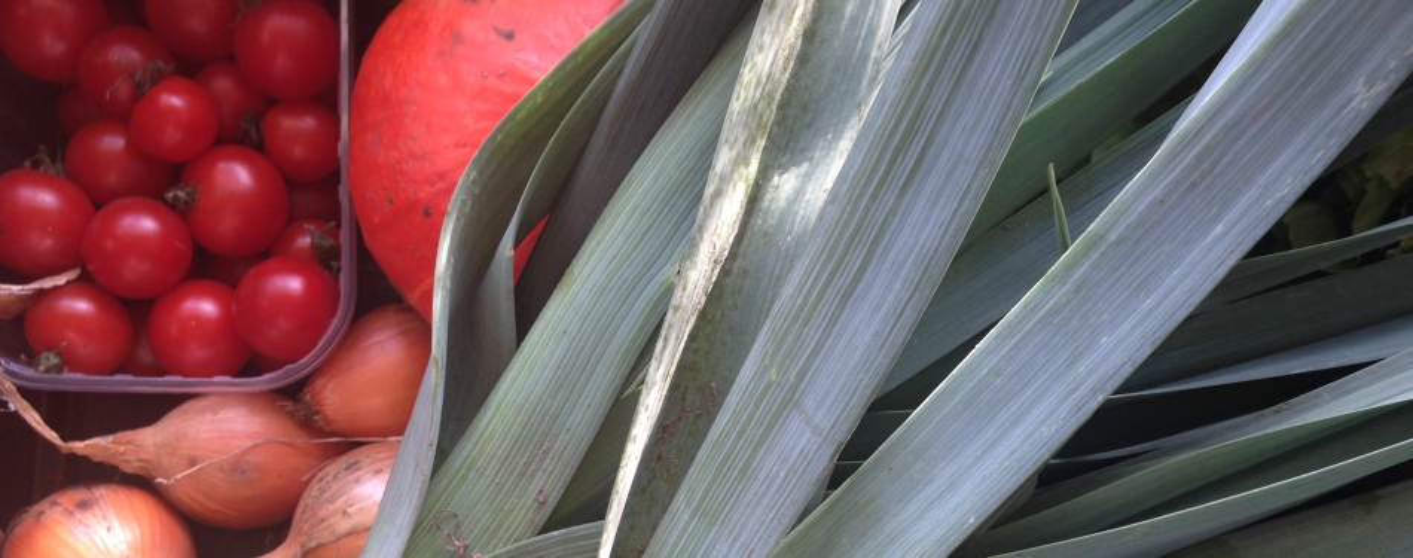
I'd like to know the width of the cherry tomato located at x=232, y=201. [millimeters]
27mm
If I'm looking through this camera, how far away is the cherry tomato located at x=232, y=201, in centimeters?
24.5cm
